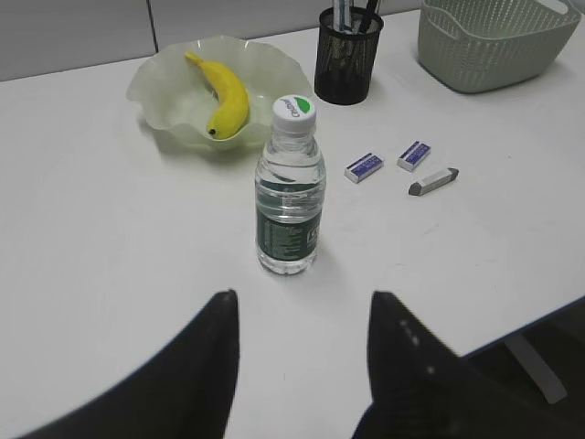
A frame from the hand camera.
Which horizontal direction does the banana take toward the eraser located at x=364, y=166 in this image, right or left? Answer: Right.
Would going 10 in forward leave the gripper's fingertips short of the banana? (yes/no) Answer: Yes.
